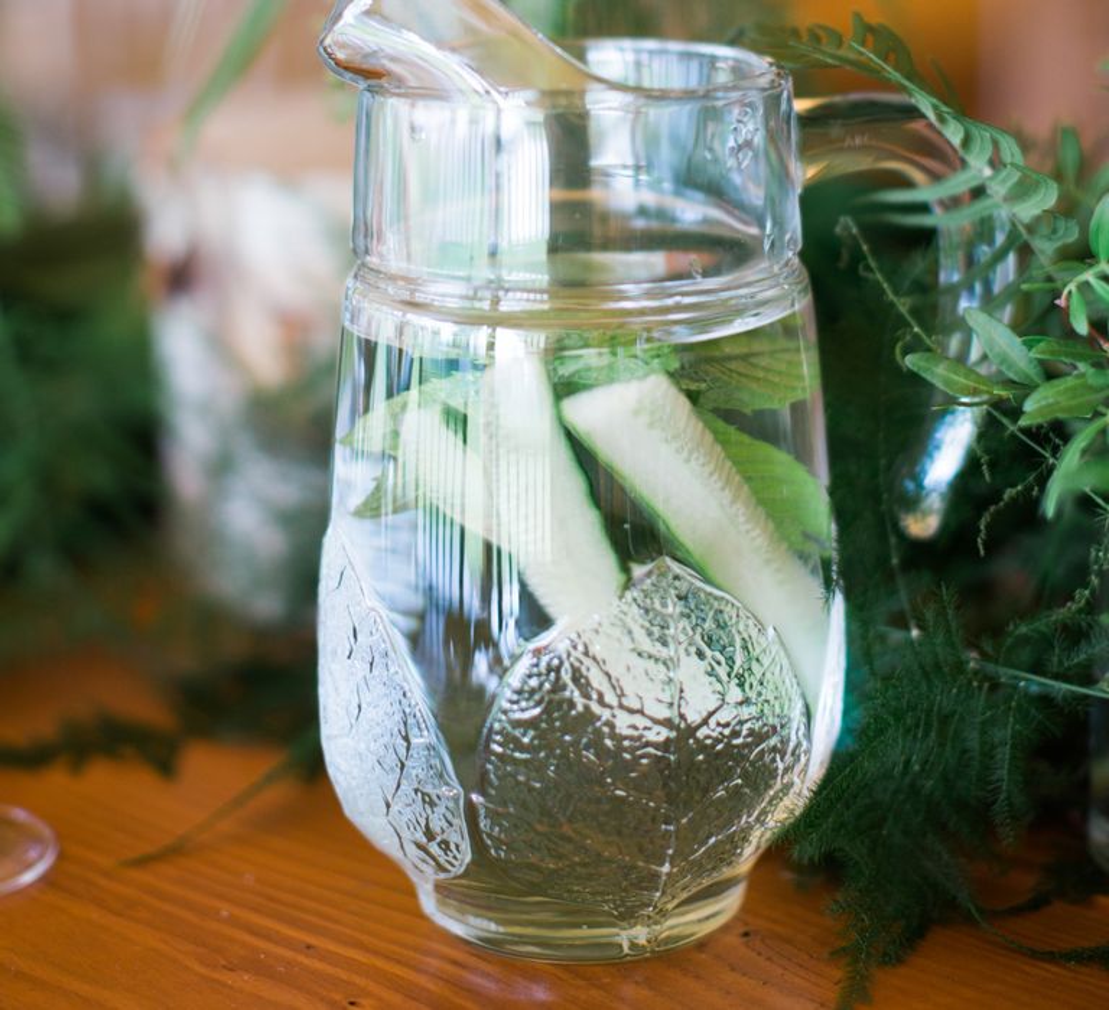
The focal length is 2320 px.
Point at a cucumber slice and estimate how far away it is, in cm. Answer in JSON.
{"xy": [706, 511], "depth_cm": 52.6}
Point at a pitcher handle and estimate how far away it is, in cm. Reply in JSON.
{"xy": [958, 258], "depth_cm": 58.3}
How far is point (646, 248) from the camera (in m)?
0.56
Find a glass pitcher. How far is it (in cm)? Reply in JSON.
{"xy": [586, 494], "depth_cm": 51.6}
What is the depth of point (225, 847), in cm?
63.1
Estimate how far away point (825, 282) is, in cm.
68.6
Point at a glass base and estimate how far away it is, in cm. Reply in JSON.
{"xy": [575, 925], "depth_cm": 55.3}
